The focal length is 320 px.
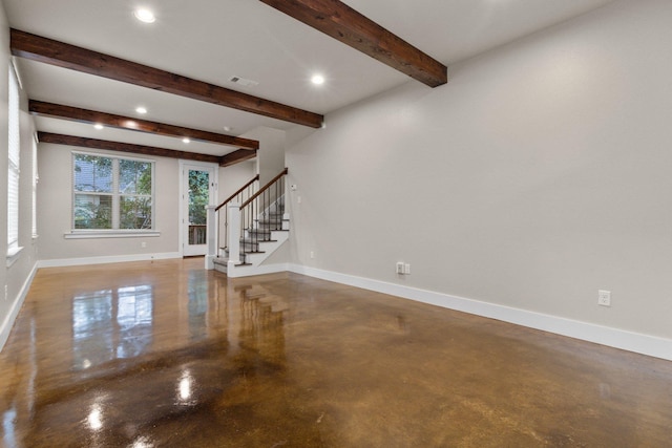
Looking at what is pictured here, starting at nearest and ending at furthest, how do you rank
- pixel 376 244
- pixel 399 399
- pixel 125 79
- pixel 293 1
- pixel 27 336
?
pixel 399 399
pixel 293 1
pixel 27 336
pixel 125 79
pixel 376 244

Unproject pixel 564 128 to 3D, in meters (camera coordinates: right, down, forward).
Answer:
(2.04, -0.86, 2.90)

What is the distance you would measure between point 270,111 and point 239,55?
4.51ft

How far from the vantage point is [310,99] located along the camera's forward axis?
481 centimetres

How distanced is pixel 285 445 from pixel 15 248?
11.7 feet

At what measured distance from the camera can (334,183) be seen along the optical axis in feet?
17.5

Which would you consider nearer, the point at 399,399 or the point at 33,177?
the point at 399,399

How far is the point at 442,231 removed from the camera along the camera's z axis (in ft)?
12.7

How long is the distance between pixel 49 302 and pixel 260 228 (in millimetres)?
3559

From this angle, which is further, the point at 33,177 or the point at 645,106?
the point at 33,177

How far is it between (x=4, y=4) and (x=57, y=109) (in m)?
2.70

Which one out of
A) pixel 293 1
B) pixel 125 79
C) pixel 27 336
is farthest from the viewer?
pixel 125 79

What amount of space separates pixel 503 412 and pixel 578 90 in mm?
2706

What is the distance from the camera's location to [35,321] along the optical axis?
10.5 feet

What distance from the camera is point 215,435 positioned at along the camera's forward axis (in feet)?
5.05

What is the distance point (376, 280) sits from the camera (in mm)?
4668

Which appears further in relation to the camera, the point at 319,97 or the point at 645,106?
the point at 319,97

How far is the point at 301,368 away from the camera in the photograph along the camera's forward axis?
2.24 metres

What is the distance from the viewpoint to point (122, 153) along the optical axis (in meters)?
7.54

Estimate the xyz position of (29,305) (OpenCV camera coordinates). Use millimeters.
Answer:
(-3551, 950, 3756)

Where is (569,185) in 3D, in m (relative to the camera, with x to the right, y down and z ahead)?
(2.08, -0.35, 2.88)

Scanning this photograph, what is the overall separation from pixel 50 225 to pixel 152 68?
518cm

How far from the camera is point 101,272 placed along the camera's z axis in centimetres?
608
